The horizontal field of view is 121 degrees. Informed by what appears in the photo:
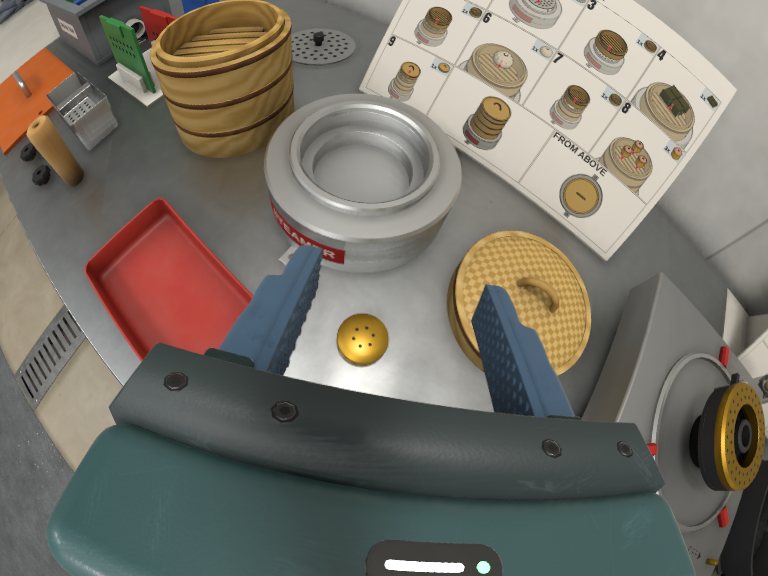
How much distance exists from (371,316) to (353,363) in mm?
46

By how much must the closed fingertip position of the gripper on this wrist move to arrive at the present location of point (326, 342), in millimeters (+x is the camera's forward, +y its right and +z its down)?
(188, -62, 53)

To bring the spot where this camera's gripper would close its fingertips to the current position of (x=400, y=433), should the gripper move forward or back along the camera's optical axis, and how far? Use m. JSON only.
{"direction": "back", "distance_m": 0.094}

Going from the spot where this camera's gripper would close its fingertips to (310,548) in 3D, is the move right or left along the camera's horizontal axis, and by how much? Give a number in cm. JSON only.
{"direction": "left", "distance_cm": 1.7}

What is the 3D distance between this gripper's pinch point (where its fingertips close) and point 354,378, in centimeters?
20.2

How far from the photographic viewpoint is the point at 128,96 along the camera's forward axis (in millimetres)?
427

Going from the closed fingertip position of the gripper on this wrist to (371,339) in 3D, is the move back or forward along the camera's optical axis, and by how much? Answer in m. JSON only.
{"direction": "forward", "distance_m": 0.172}

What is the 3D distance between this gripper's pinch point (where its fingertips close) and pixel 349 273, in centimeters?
22.1

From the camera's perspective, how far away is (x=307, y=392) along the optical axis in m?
0.062

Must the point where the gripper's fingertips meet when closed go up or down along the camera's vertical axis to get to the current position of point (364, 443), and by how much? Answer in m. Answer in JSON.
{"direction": "down", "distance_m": 0.026}

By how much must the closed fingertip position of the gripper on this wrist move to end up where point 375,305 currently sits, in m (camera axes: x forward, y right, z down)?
(0.208, -0.016, 0.018)

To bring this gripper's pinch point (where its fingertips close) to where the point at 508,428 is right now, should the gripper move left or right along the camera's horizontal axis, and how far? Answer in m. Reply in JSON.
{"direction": "right", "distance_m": 0.017}

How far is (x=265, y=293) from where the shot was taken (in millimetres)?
108

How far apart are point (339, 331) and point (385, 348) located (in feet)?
0.146

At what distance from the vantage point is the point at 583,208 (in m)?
0.410

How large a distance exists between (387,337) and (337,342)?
0.046 m

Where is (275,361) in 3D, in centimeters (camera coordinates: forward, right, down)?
(9.0, -2.8, 1.9)

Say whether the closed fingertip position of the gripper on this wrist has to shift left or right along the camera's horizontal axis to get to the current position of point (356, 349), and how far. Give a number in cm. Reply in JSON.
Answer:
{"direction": "left", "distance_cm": 3.2}

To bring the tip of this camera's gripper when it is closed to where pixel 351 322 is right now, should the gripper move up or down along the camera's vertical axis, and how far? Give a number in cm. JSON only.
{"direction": "down", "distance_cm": 3.2}

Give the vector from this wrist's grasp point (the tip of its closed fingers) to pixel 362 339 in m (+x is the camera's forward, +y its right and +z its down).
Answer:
(0.171, -0.026, 0.047)
